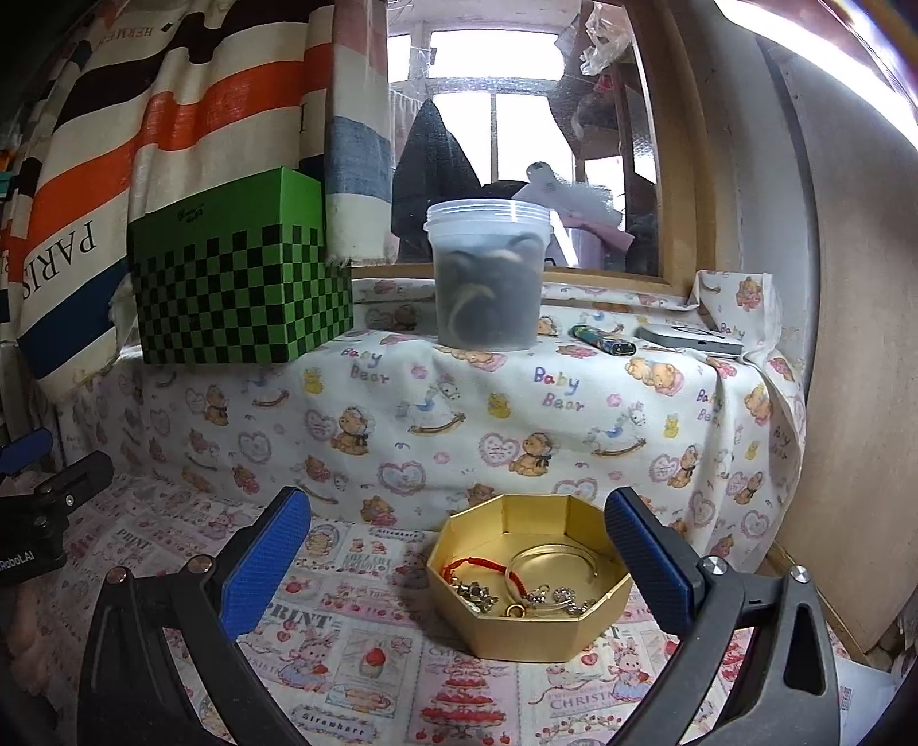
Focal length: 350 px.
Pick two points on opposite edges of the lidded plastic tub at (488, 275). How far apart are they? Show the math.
Real span ≈ 7.9 cm
Opposite edges: (434, 274), (543, 274)
Apparent span = 543 - 434 = 109 px
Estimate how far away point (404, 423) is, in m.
0.246
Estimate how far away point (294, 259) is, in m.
0.210
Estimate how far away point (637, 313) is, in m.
0.320
